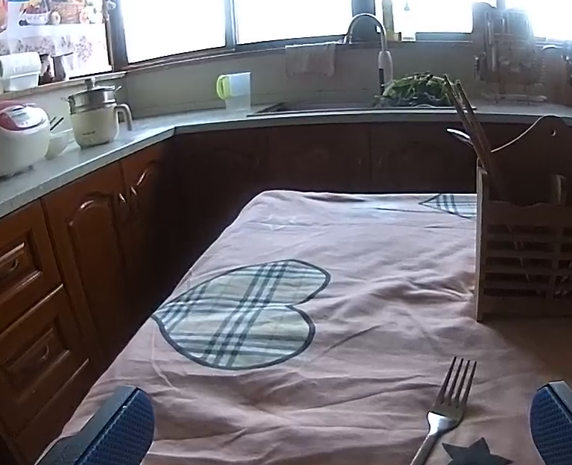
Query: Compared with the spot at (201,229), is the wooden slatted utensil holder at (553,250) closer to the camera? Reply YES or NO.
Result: YES.
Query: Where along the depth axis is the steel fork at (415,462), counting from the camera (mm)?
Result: 251 millimetres.
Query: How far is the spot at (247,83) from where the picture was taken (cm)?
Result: 188 centimetres.
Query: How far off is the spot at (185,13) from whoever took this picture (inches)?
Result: 86 inches.
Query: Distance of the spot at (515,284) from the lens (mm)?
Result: 371 millimetres.
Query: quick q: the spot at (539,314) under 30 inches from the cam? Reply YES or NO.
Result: YES.
